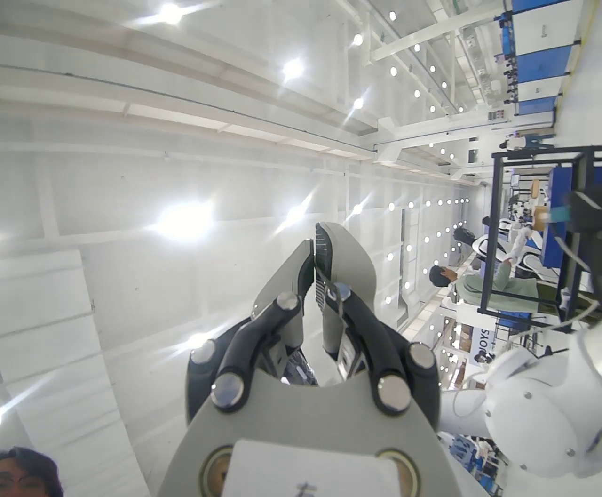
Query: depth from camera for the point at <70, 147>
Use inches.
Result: Maybe 82.5 inches.
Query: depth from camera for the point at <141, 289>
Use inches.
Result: Maybe 105.1 inches.
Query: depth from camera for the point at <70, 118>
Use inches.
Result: Maybe 80.8 inches.
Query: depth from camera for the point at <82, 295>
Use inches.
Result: Maybe 87.3 inches.
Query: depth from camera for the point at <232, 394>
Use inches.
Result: Maybe 2.2 inches.
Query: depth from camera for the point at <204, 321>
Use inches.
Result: Maybe 125.6 inches.
